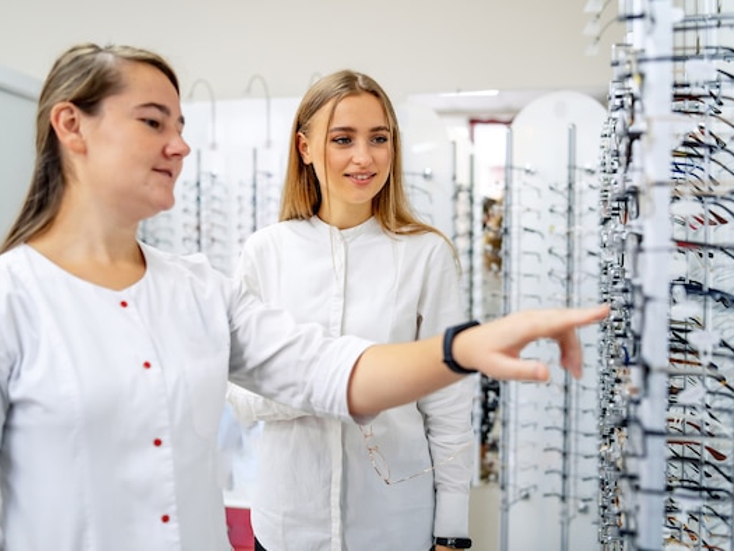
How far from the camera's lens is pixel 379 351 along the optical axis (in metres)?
1.18

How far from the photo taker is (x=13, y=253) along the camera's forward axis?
3.60 ft

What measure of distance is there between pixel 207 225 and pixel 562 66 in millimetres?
1447

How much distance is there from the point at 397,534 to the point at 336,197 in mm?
672

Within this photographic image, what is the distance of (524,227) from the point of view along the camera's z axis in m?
2.59

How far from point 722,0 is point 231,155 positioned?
200cm

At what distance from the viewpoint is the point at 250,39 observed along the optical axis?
305 cm

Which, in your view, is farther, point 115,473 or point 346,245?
point 346,245

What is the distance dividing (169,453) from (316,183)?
28.2 inches

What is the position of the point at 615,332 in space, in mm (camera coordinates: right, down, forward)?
(373, 85, 1152)

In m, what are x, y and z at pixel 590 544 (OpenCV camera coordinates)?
(0.74, 0.89, 2.54)

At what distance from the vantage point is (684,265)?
1233 millimetres

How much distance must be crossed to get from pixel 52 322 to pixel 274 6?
7.43ft

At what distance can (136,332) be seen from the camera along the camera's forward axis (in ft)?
3.67

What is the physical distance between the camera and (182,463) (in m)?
1.11

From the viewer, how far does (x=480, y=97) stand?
2.77m

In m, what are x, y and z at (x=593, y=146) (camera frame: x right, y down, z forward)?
(0.75, -0.43, 2.54)

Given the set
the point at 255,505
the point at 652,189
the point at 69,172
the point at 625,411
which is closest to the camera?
the point at 652,189

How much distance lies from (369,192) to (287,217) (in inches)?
8.3

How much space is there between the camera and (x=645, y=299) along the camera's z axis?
2.33ft

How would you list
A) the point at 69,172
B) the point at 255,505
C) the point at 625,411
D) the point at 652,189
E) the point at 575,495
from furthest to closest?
the point at 575,495 > the point at 255,505 > the point at 69,172 > the point at 625,411 > the point at 652,189

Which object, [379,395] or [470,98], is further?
[470,98]
